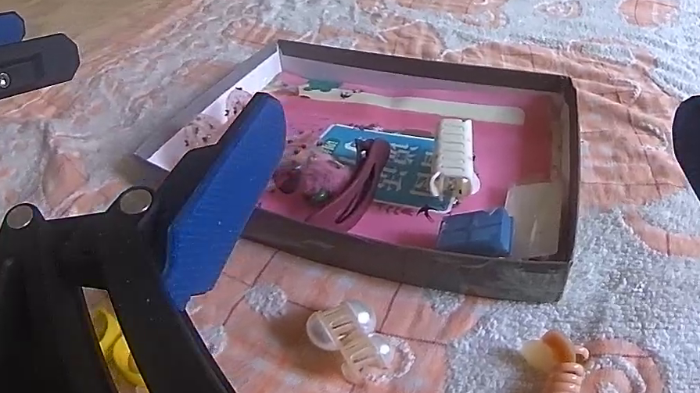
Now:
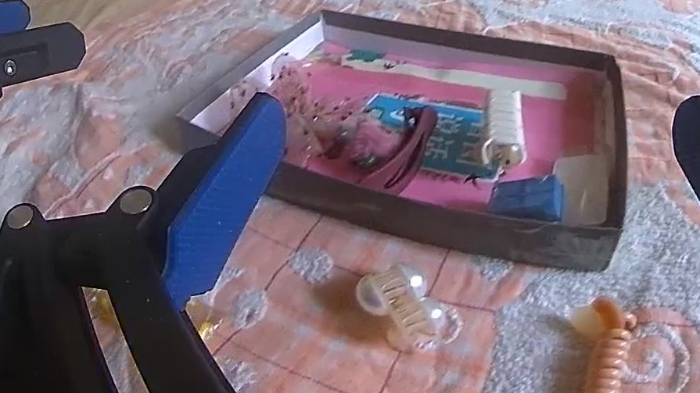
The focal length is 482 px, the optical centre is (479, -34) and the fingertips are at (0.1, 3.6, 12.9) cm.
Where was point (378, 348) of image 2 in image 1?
[332, 382]
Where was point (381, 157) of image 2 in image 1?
[331, 192]
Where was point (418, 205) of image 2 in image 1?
[366, 242]
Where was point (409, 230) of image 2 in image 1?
[360, 265]
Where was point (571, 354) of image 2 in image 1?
[524, 387]
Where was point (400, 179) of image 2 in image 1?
[351, 213]
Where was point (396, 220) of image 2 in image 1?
[347, 256]
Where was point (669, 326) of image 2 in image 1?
[625, 357]
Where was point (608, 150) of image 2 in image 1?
[562, 177]
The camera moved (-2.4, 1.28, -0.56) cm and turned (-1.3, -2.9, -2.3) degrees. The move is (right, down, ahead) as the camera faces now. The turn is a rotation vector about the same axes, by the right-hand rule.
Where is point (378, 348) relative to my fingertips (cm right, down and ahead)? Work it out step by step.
In image 1: (332, 382)
Lens distortion: too large to triangulate
Estimated depth ≈ 18.1 cm
Right of the camera ≈ -5.1 cm
Down from the camera ≈ 19.2 cm
Offset = (right, down, depth) - fingertips = (-5.1, 19.2, 18.1) - (0.1, 3.6, 12.9) = (-5.2, 15.6, 5.2) cm
Between the fingers? no
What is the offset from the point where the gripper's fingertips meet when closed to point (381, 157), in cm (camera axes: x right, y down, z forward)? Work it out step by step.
In image 1: (331, 192)
Lens distortion: too large to triangulate
Estimated depth ≈ 29.2 cm
Right of the camera ≈ -6.4 cm
Down from the camera ≈ 12.4 cm
Offset = (right, down, depth) - fingertips = (-6.4, 12.4, 29.2) - (0.1, 3.6, 12.9) = (-6.5, 8.8, 16.3) cm
Between the fingers? no
